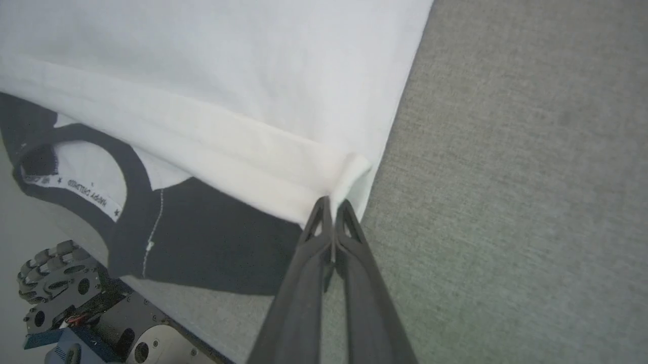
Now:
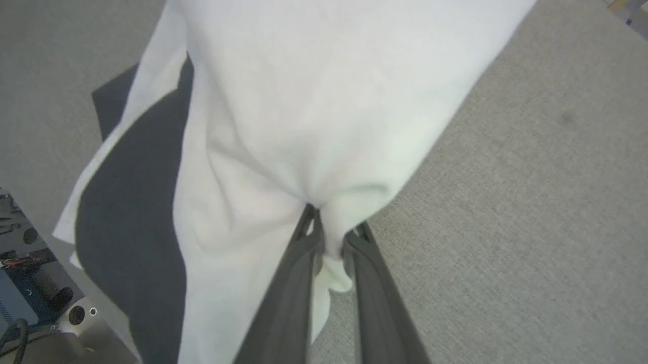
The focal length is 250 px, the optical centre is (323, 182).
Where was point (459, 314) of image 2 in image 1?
[519, 78]
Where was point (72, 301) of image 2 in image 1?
[135, 340]
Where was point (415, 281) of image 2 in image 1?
[446, 67]
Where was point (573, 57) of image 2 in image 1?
out of view
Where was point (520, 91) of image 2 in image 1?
out of view
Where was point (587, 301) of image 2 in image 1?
out of view
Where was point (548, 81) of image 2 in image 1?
out of view
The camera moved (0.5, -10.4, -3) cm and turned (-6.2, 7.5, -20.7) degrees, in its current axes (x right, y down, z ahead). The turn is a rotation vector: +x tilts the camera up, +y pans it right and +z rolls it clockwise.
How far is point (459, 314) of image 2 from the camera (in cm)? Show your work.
Match in image 1: (519, 78)
Lens distortion: small
Without the rotation = (519, 78) rotated by (6.2, -7.5, 20.7) degrees = (503, 125)
Disparity in y = 125 − 314 = -189 px
Pixels from centre = 125 − 182 = -57 px
Depth = (focal length × move down − pixels from centre × move ahead) / disparity = (250 × (-10.4) − (-57) × (-3)) / (-189) = (-2600 − 171) / (-189) = -2771 / (-189) = 14.7 cm
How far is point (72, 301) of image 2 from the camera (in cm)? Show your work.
Match in image 1: (135, 340)
Lens distortion: too large to triangulate
Estimated depth ≈ 35.0 cm
